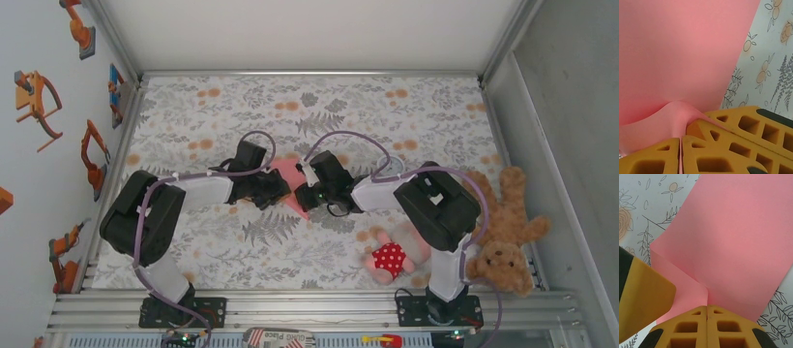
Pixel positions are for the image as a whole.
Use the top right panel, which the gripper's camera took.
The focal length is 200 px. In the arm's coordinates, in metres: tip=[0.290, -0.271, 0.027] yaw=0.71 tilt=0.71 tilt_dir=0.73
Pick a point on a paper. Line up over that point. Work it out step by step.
Paper: pixel (659, 31)
Spot straight below the gripper: (667, 134)
Gap right in the image ≈ 0.002 m
Gap up in the image ≈ 0.051 m
Image right, in the arm's axes = (cos(yaw), sin(yaw)) = (cos(0.71), sin(0.71)) = (0.758, 0.652)
Image up, in the arm's axes = (-sin(yaw), cos(yaw)) = (-0.652, 0.758)
Move = gap right × image right + gap up × image up = 0.002 × (0.758, 0.652) + 0.051 × (-0.652, 0.758) = (-0.032, 0.040) m
New position = tip + move = (0.290, -0.271) + (-0.032, 0.040) = (0.258, -0.231) m
Distance to move = √((-0.032)² + 0.040²) = 0.051 m
Already lined up (within 0.02 m)? 0.051 ≥ 0.02, so no
